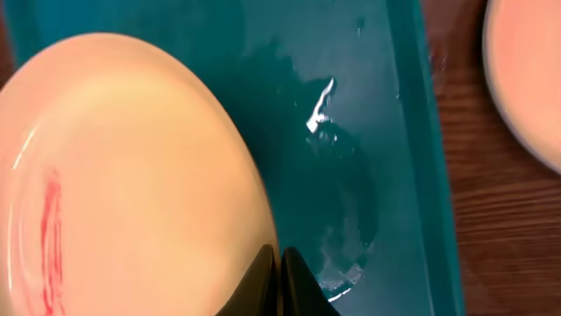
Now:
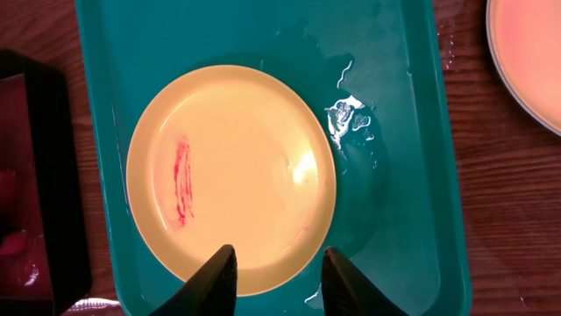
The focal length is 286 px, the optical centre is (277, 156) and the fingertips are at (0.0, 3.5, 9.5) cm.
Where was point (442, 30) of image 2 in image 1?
[435, 49]
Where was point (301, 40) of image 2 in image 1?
[274, 64]
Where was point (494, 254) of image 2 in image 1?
[490, 293]
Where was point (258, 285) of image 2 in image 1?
out of view
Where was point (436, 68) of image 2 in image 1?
[428, 89]
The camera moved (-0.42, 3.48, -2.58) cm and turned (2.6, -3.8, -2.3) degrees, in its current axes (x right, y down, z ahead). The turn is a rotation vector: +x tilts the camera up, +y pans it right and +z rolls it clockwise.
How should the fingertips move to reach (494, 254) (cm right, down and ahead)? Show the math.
Match in image 1: (490, 293)
Lens distortion: small
Corrected for the turn = (490, 293) rotated by (-2.6, 3.8, 2.3) degrees = (520, 327)
Parallax in y = 327 - 254 = 73 px
Pixels from centre = 327 - 156 = 171 px
Depth = (focal length * move down - pixels from centre * move ahead) / parallax = (286 * 3.48 - 171 * (-2.58)) / 73 = (995.28 - (-441.18)) / 73 = 1436.46 / 73 = 19.7 cm
Right of the camera ~ 15.2 cm
Down from the camera ~ 6.9 cm
Offset = (right, down, depth) - fingertips = (15.2, 6.9, 19.7) - (0.0, 3.5, 9.5) = (15.2, 3.4, 10.2) cm
Would the fingertips close on that exact spot? no
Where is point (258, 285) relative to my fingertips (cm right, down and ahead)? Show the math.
Match in image 1: out of view, so can't triangulate
Depth ~ 23.7 cm
Right of the camera ~ -1.7 cm
Down from the camera ~ 10.8 cm
Offset = (right, down, depth) - fingertips = (-1.7, 10.8, 23.7) - (0.0, 3.5, 9.5) = (-1.7, 7.3, 14.2) cm
Would the fingertips close on that exact spot? no
